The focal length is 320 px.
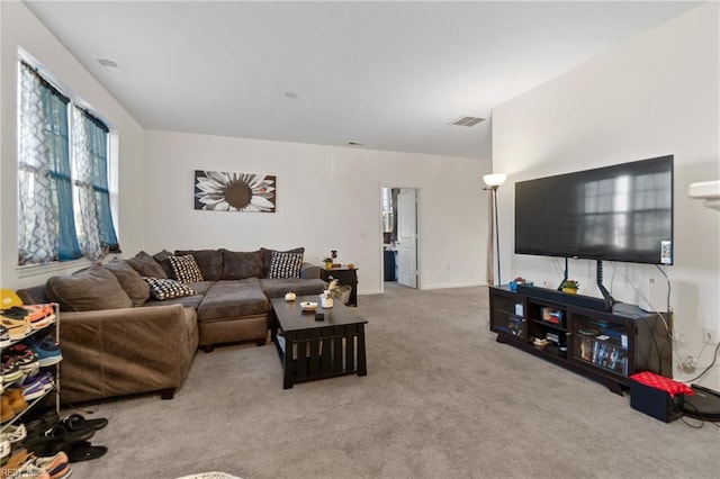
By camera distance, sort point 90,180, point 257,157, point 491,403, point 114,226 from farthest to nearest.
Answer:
point 257,157 → point 114,226 → point 90,180 → point 491,403

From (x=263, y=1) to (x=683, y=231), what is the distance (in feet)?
10.6

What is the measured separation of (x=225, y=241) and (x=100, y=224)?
1757mm

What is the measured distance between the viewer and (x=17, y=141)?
2.04 m

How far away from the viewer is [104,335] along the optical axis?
6.52 feet

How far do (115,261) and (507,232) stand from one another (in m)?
4.13

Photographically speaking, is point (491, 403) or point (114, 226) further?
point (114, 226)

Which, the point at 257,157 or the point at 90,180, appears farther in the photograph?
the point at 257,157

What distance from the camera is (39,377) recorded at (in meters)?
1.69

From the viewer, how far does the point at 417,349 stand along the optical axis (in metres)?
3.02

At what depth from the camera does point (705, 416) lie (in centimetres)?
185

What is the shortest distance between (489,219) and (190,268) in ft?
18.1

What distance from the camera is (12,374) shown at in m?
1.46

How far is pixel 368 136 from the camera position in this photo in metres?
4.88

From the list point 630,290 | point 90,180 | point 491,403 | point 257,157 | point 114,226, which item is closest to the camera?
point 491,403

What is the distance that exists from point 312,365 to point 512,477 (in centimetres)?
143

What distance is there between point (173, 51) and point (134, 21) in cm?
35

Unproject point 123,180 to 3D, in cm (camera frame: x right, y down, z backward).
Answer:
(-284, -71, -379)

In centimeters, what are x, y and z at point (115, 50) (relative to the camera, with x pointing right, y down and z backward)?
(-196, -152, -253)

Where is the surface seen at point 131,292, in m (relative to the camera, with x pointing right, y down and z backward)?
(-2.01, 0.47, -2.77)

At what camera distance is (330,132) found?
464cm

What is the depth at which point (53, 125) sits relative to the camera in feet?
8.04
